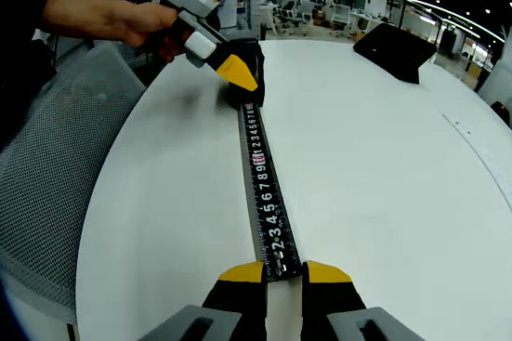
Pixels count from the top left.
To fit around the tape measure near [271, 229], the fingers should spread 1.0 inches.
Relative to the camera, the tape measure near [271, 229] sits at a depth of 5.1 inches.
